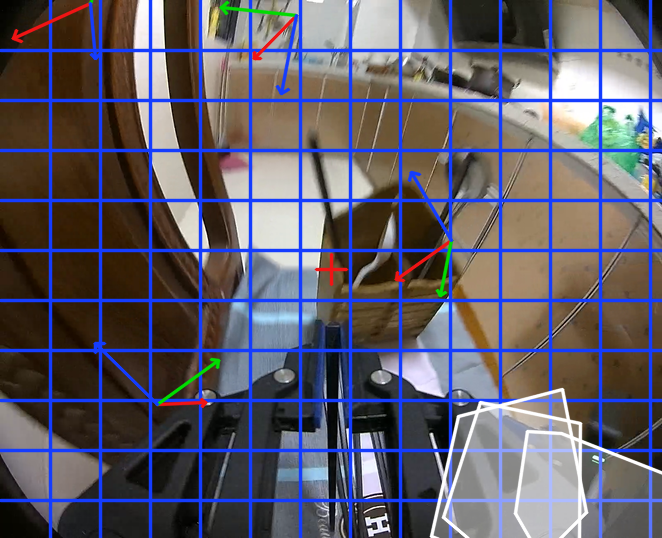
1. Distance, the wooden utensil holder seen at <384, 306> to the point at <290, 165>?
Roughly 1790 mm
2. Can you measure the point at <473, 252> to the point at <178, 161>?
Roughly 1303 mm
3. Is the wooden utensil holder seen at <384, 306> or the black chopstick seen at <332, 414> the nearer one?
The black chopstick
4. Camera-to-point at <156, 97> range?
Roughly 617 mm
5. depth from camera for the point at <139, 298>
Roughly 122 mm
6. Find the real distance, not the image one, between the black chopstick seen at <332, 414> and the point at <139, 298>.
Roughly 131 mm
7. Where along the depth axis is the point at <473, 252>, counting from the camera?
Roughly 789 mm
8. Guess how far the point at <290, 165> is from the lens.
Roughly 1825 mm
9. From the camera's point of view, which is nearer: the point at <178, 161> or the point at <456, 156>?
The point at <456, 156>
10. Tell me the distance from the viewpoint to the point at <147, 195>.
Roughly 128 mm
